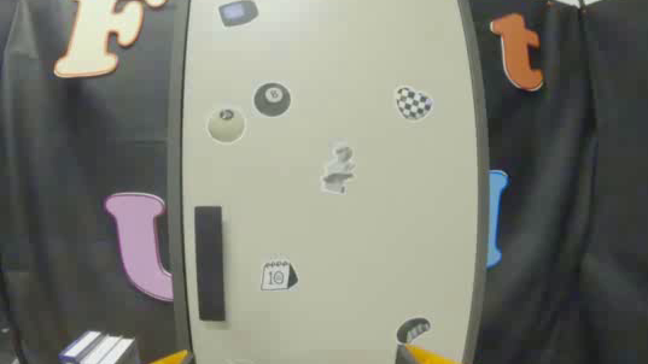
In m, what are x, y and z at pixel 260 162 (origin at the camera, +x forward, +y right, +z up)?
(0.415, -0.067, 0.025)

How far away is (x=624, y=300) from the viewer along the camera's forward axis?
0.85 meters

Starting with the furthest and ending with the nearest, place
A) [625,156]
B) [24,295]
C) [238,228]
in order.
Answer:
[625,156] > [24,295] > [238,228]

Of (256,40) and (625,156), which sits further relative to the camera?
(625,156)

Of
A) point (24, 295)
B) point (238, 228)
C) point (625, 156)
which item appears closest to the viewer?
point (238, 228)

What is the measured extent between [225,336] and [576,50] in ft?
4.22

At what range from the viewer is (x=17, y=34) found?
745 millimetres

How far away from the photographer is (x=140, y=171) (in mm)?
808

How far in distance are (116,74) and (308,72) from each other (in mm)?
615

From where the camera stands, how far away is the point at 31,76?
2.499ft

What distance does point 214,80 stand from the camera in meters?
0.41

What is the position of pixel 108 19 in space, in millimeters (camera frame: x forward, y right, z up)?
(791, -520, 468)

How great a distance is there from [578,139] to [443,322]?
893mm

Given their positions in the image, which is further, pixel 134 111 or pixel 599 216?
pixel 599 216

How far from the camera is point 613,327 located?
86.6 cm

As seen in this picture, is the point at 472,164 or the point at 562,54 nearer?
the point at 472,164

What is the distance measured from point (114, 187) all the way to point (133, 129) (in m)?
0.16

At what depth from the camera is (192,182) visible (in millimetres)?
411

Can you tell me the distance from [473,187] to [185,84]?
1.176 ft

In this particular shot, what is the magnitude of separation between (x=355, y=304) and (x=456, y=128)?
261mm

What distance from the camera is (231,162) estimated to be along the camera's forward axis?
16.25 inches

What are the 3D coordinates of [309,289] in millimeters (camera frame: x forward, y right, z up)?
(424, -15, -137)

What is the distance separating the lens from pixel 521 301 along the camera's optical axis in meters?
1.00
